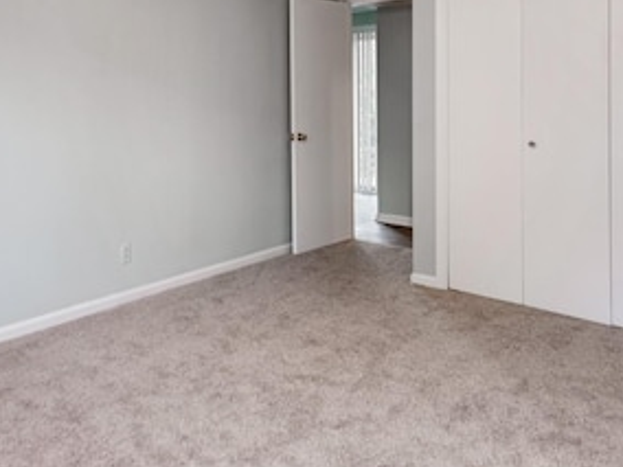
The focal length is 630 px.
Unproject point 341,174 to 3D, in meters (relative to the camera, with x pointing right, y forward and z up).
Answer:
(0.21, 5.26, 0.51)

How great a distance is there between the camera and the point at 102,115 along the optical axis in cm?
332

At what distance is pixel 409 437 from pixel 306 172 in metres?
2.65

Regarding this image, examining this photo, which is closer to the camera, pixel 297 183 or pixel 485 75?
pixel 485 75

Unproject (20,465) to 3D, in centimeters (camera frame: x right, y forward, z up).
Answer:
(-98, 210, -77)

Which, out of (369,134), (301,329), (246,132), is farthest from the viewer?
(369,134)

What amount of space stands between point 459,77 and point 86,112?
7.49 feet

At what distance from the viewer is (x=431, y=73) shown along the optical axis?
4.09 m

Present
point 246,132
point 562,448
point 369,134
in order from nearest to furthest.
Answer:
1. point 562,448
2. point 246,132
3. point 369,134

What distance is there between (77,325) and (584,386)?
7.72 ft

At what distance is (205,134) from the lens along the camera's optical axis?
403cm

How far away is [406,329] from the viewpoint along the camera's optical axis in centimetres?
357

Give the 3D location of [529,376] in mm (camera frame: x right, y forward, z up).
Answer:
(903, 3124, -579)

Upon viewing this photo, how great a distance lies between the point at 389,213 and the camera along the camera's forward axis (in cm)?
639

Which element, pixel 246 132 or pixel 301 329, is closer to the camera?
pixel 301 329

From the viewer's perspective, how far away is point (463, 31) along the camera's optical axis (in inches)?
155

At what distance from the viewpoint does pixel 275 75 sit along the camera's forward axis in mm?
4561

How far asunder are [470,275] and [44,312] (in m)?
2.56

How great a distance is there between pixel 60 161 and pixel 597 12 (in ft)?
9.79

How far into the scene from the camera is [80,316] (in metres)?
3.38

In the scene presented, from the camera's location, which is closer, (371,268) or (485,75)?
(485,75)

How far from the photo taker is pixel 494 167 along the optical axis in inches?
159

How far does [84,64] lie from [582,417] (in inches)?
108
